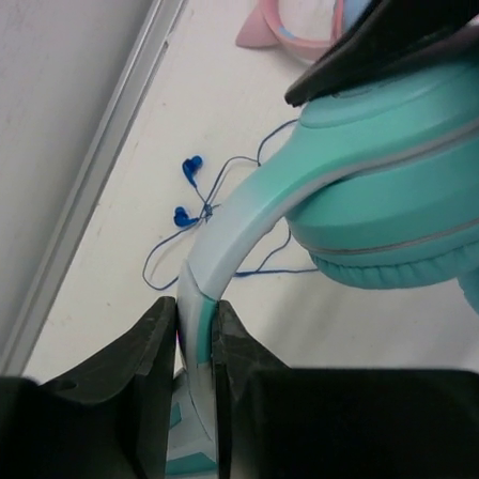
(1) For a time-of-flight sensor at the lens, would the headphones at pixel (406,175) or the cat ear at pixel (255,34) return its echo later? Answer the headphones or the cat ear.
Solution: the cat ear
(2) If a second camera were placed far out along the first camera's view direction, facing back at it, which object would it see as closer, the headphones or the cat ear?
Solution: the cat ear
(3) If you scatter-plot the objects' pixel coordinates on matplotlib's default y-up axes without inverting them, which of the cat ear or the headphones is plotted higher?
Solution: the headphones
